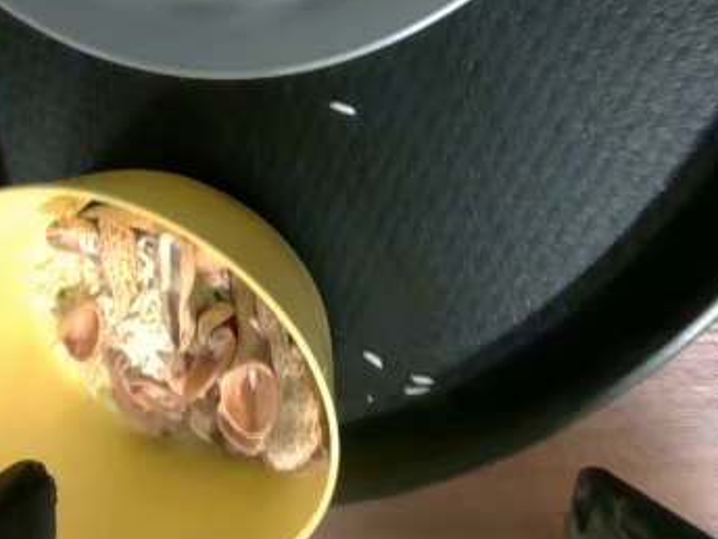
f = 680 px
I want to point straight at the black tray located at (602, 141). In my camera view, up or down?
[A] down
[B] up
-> B
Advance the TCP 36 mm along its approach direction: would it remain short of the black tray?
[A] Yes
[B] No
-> A
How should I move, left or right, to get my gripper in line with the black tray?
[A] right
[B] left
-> A
